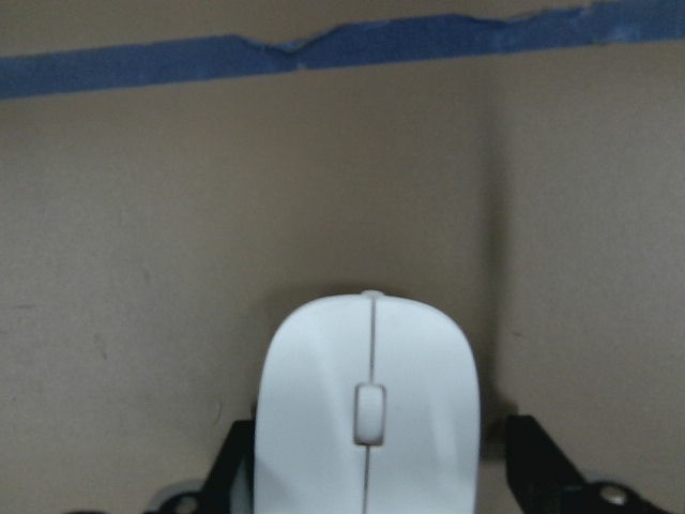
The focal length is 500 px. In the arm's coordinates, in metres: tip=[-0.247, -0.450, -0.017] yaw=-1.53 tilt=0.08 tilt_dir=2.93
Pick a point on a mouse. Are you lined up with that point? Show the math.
Mouse: pixel (367, 428)
Spot straight below the gripper: (381, 436)
Gap right in the image ≈ -0.004 m
Gap up in the image ≈ 0.018 m
Image right, in the arm's axes = (cos(yaw), sin(yaw)) = (cos(-1.53), sin(-1.53)) = (0.041, -0.999)
Image up, in the arm's axes = (-sin(yaw), cos(yaw)) = (0.999, 0.041)
Move = gap right × image right + gap up × image up = -0.004 × (0.041, -0.999) + 0.018 × (0.999, 0.041) = (0.018, 0.005) m
Target = tip + move = (-0.247, -0.450) + (0.018, 0.005) = (-0.229, -0.445) m
Length of the move = √(0.018² + 0.005²) = 0.019 m
Lined up (within 0.02 m)? 0.019 < 0.02, so yes
